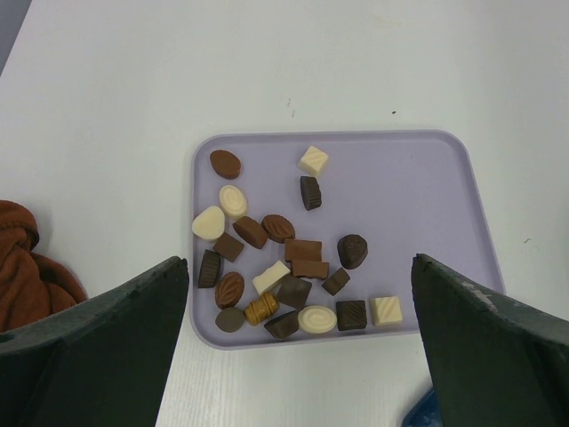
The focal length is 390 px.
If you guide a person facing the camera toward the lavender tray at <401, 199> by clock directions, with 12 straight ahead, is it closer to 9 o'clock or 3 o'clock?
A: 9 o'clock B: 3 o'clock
A
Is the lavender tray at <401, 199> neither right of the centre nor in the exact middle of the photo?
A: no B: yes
A
